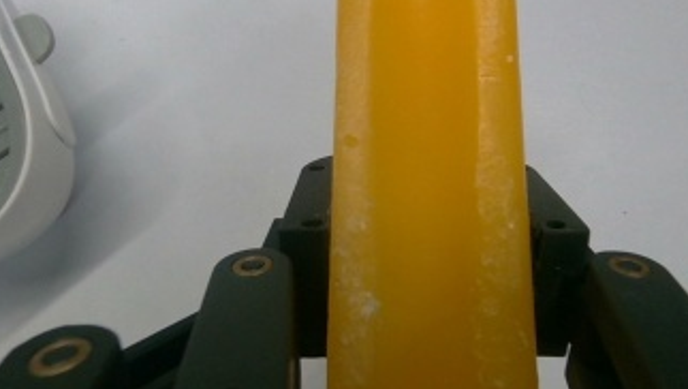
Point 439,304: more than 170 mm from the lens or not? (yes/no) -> no
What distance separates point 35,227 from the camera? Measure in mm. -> About 173 mm.
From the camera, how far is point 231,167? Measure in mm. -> 208 mm.
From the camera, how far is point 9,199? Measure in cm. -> 15.4 cm from the camera.
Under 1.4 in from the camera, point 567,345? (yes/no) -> no
